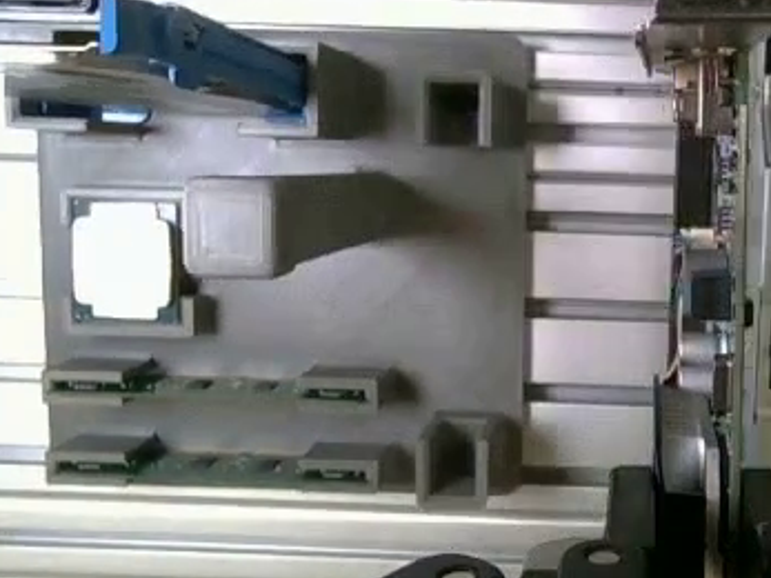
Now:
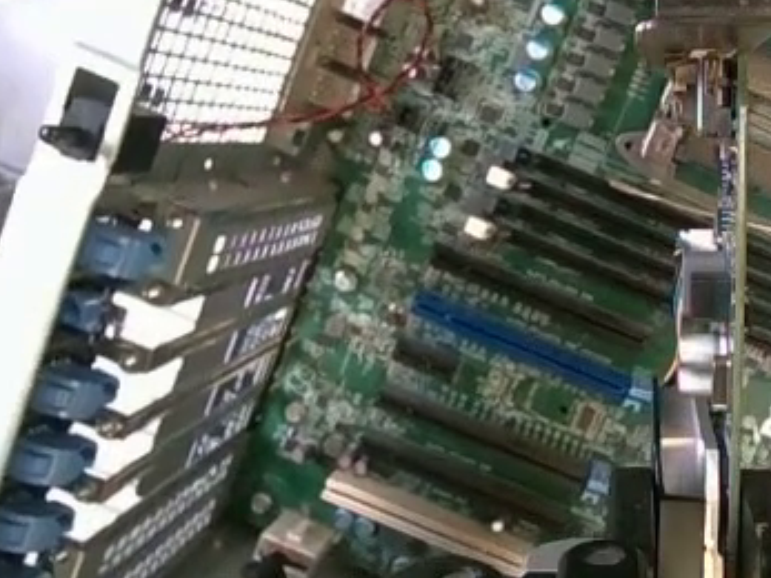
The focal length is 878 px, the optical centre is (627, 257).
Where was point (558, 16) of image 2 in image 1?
out of view
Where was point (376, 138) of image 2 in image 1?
out of view
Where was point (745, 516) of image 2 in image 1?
on the gripper
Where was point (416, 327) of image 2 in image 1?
out of view
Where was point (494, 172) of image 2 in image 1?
out of view
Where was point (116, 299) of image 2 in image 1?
hidden
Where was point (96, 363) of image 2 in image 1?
hidden
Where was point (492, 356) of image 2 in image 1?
out of view
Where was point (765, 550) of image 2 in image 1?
on the gripper
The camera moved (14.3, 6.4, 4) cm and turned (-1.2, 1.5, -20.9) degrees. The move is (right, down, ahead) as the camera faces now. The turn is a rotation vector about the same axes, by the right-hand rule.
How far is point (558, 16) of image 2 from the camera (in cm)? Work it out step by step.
In image 1: out of view, so can't triangulate
Depth by eye ≈ 32.2 cm
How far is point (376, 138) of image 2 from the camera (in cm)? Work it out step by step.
In image 1: out of view, so can't triangulate
Depth by eye ≈ 32.4 cm
